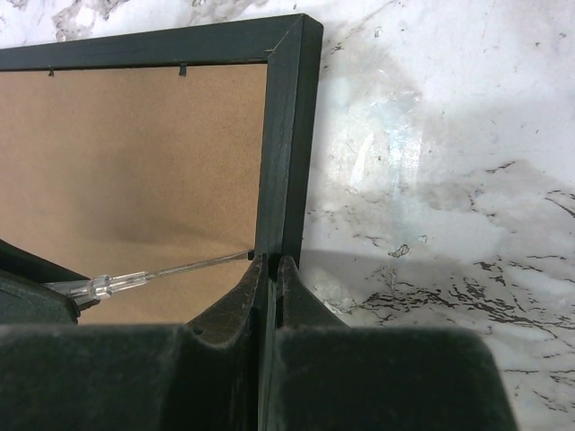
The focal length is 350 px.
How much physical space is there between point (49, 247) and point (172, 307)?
0.486 ft

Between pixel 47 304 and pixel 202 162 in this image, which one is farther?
pixel 202 162

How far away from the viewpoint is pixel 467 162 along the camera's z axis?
0.115 metres

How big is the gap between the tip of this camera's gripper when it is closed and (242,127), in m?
0.061

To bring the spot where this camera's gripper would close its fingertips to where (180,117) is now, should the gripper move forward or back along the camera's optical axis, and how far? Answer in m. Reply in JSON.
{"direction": "forward", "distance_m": 0.027}

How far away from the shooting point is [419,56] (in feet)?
0.391

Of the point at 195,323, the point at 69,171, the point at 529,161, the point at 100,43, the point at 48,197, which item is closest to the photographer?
the point at 195,323

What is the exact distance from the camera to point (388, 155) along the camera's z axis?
13.0cm

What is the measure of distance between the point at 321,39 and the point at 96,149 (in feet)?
0.529

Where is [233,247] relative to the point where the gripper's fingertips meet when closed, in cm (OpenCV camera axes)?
(-2.2, -0.5, 2.0)

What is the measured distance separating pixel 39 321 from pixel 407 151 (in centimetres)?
15.5

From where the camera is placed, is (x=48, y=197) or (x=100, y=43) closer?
(x=100, y=43)

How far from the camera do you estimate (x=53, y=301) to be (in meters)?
0.136

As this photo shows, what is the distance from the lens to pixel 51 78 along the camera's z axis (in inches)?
9.33

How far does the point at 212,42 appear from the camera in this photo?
0.507ft

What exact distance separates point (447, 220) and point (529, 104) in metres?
0.042

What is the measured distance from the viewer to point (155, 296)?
0.695ft

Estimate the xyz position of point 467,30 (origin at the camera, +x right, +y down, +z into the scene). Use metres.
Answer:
(0.056, -0.059, 0.110)

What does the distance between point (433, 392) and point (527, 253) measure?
101 millimetres

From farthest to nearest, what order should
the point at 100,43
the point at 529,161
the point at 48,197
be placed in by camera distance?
the point at 48,197
the point at 100,43
the point at 529,161

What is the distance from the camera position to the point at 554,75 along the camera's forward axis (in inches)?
3.91

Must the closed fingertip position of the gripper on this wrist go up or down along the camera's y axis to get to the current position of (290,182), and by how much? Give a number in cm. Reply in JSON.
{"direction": "up", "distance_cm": 3.4}

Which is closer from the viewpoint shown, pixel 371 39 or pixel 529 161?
pixel 529 161

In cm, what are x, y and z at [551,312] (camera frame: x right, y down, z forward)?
(8.1, 2.9, 10.8)

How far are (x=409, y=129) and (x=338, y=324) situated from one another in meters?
0.078

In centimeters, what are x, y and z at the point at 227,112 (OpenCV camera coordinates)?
(-2.8, -4.7, 15.8)

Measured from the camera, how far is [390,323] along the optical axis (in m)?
0.139
